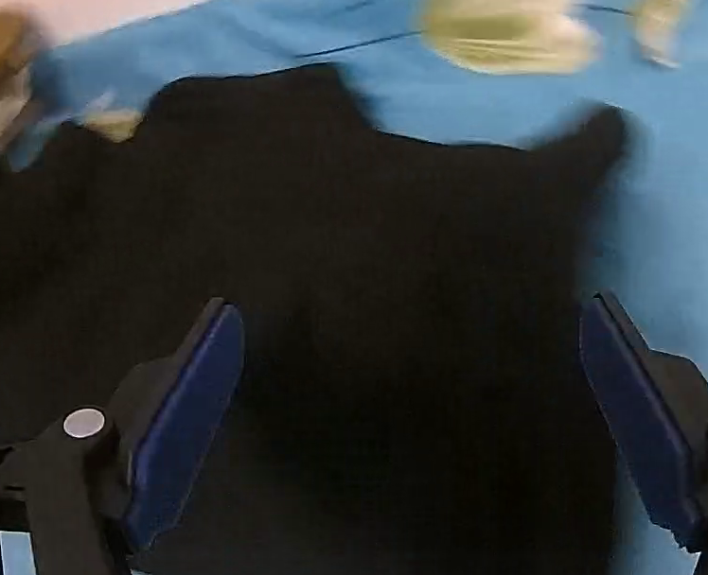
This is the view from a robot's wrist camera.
What is the direct line distance between the spot at (201,286) and the spot at (69,345)?
1) 1.3 in 2) 0.6 in 3) 2.8 in
Answer: 3
What's the depth to the spot at (201,286)?
1) 17.3 in 2) 9.1 in
Answer: 2
Guess how far the spot at (704,414) is from the lens.
1) 1.6 in 2) 2.9 in
Answer: 2
What depth does the camera see the spot at (616,219) at?
1) 4.1 in 2) 6.0 in 3) 9.0 in
Answer: 3
How far is the spot at (704,414) located from the spot at (146,39)?
1) 20.1 in 2) 56.4 in 3) 33.7 in
Answer: 1
